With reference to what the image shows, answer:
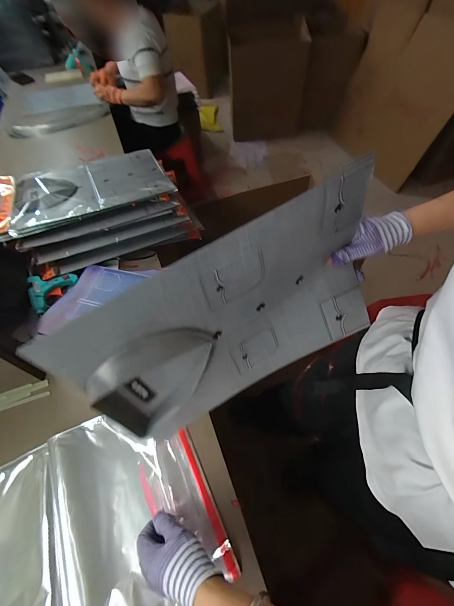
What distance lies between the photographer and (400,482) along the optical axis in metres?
0.306

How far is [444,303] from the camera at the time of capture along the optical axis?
0.237 metres

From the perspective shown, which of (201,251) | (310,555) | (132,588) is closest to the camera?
(201,251)

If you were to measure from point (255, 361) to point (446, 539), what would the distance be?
0.279m

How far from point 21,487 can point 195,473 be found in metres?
0.295

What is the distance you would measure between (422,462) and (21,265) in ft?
2.769

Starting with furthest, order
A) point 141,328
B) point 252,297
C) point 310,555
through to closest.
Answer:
1. point 310,555
2. point 252,297
3. point 141,328

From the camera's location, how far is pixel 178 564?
1.064ft

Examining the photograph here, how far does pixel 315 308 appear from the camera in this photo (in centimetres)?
42.5

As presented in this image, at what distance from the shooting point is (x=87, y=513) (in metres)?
0.434

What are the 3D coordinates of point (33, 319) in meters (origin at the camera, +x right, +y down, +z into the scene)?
(-0.466, 0.039, 0.661)

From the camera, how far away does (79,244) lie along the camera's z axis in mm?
706

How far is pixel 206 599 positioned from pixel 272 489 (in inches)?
28.66

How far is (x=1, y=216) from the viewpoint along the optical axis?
670 millimetres

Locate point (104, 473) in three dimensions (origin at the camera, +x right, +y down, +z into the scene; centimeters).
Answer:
(-20.7, 28.7, 46.4)

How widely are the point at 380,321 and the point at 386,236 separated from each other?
0.440ft

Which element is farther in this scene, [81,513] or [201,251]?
[81,513]

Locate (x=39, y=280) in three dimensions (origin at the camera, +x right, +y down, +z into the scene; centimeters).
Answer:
(-45.5, -5.4, 66.8)

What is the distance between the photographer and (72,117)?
1.361 m

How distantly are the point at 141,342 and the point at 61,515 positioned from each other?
366 millimetres

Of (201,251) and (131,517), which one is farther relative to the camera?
(131,517)

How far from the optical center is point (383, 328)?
41.0cm

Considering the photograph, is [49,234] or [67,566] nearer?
[67,566]
